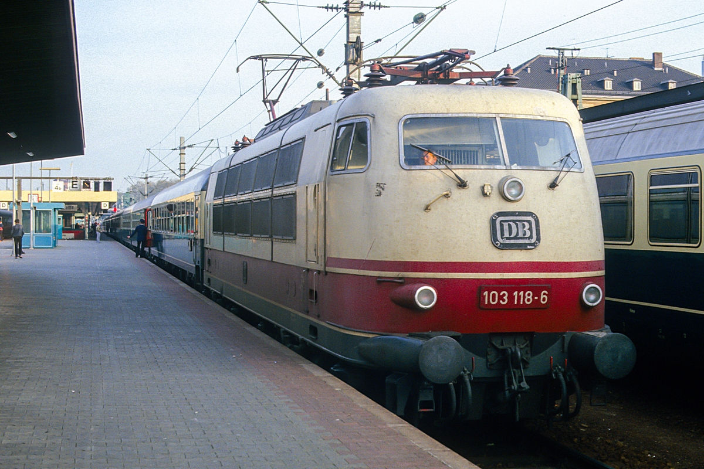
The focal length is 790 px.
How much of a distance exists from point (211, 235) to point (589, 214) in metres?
9.30

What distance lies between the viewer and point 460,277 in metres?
6.88

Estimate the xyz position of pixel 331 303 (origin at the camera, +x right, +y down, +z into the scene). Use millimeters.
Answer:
(-198, 676, 7766)

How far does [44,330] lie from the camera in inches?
450

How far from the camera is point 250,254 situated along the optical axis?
37.5 feet

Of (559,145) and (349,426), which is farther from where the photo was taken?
(559,145)

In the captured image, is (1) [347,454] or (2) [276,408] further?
(2) [276,408]

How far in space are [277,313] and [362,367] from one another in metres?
2.79

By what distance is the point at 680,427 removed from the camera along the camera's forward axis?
830 centimetres

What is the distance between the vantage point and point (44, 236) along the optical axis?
4341 cm

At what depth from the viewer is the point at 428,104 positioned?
7344 mm

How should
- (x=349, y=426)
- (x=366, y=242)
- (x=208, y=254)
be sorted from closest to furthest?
(x=349, y=426) → (x=366, y=242) → (x=208, y=254)

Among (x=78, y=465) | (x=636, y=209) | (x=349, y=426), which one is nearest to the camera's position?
(x=78, y=465)

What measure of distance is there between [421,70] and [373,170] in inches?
87.4

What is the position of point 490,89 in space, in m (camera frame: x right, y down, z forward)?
(1.33, -1.39, 7.58)

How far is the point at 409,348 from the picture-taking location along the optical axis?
258 inches

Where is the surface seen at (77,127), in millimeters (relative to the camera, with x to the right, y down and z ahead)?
(-6834, -2668, 19734)

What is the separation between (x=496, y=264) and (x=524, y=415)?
1356 millimetres

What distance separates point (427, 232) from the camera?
6930mm

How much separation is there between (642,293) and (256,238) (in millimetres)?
5088

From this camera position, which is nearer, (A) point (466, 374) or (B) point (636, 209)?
(A) point (466, 374)

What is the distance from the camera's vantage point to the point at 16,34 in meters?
11.2

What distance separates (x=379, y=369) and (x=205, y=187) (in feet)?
34.2
